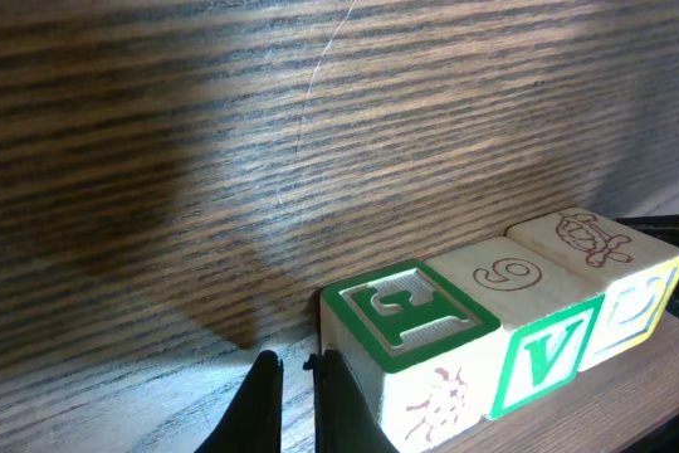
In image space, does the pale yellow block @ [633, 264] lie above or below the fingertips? The pale yellow block @ [633, 264] appears above the fingertips in the shot.
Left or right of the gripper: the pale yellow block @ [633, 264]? Confirmed: right.
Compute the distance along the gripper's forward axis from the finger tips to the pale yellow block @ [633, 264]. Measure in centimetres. Around 1.7 centimetres to go.
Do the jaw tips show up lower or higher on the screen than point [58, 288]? The jaw tips are lower in the image.
